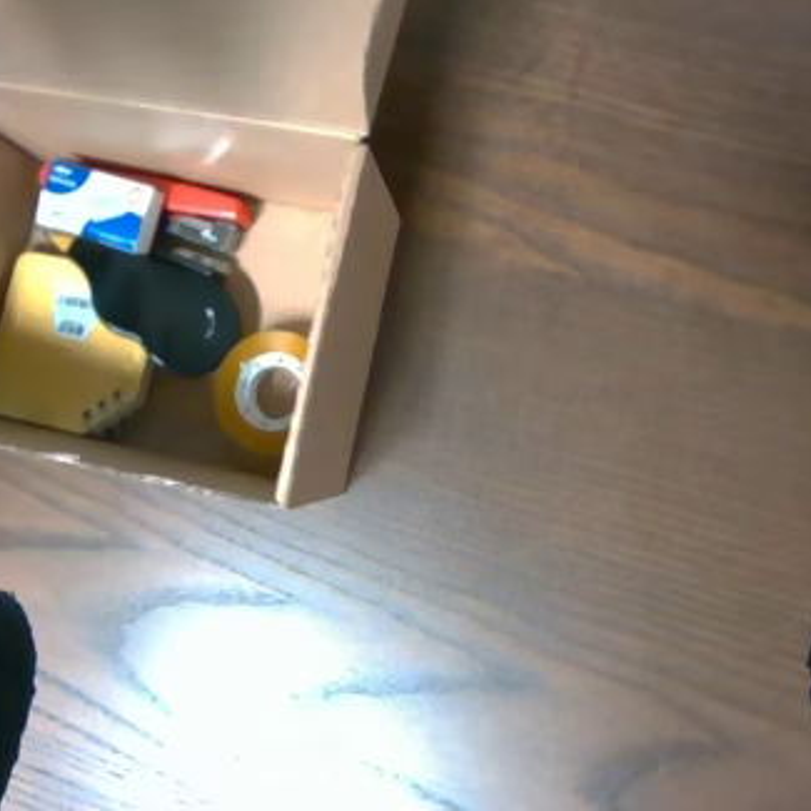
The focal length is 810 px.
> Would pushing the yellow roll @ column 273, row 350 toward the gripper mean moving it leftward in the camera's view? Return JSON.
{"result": "no"}
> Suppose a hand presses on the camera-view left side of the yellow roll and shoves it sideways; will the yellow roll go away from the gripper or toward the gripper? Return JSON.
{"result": "toward the gripper"}
